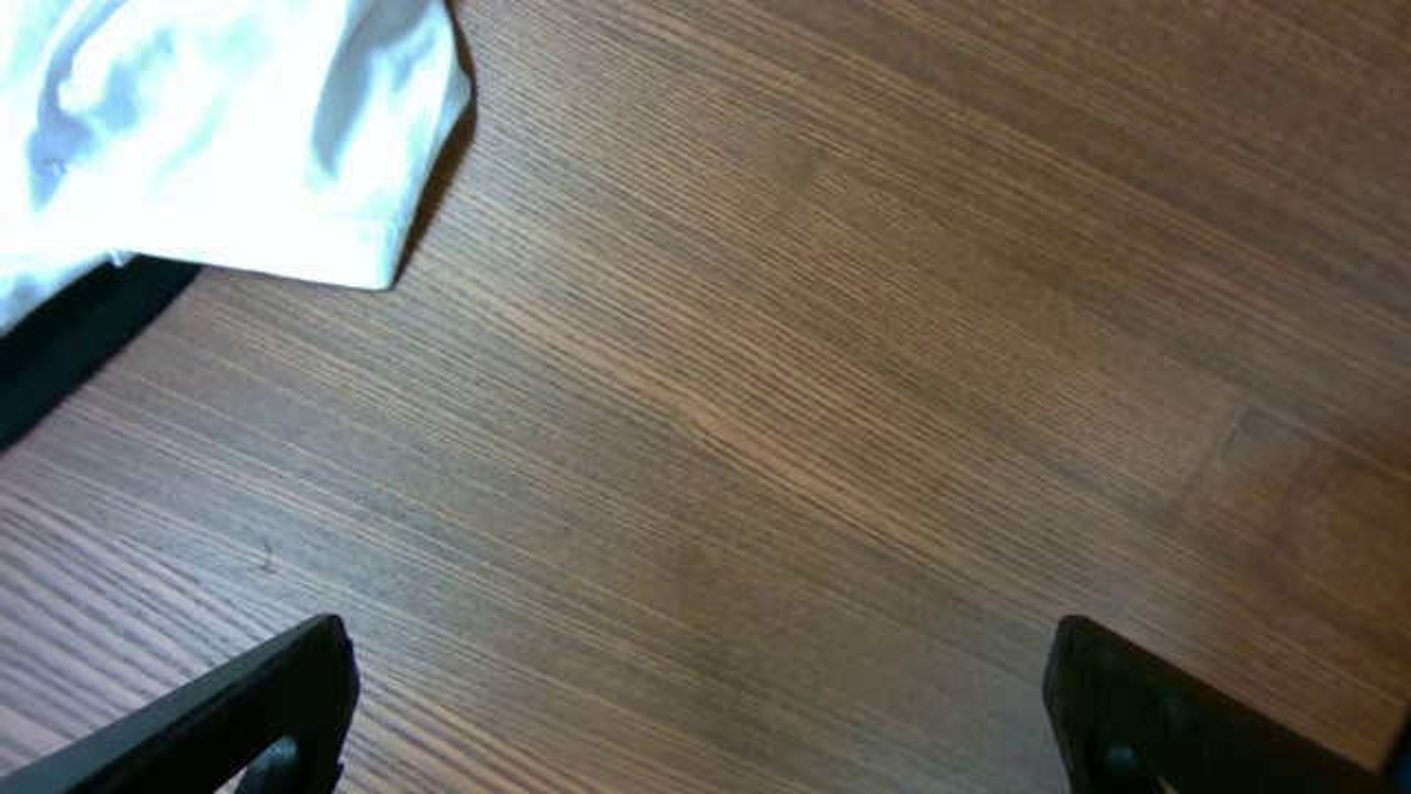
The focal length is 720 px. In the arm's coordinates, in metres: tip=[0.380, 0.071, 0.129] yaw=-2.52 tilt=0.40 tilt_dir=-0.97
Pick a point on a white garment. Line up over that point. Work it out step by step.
White garment: at (228, 124)
Going straight down, the gripper lands at: (698, 477)
Gap right in the picture ≈ -0.130 m
Gap up in the picture ≈ 0.102 m
Picture right, in the arm's axes = (cos(yaw), sin(yaw)) = (cos(-2.52), sin(-2.52)) = (-0.813, -0.582)
Picture up, in the arm's axes = (-sin(yaw), cos(yaw)) = (0.582, -0.813)
Move = gap right × picture right + gap up × picture up = -0.130 × (-0.813, -0.582) + 0.102 × (0.582, -0.813) = (0.165, -0.007) m
Goal = tip + move = (0.380, 0.071) + (0.165, -0.007) = (0.545, 0.064) m
Distance to move = √(0.165² + (-0.007)²) = 0.165 m
Lined up before the move (within 0.02 m)? 0.165 ≥ 0.02, so no
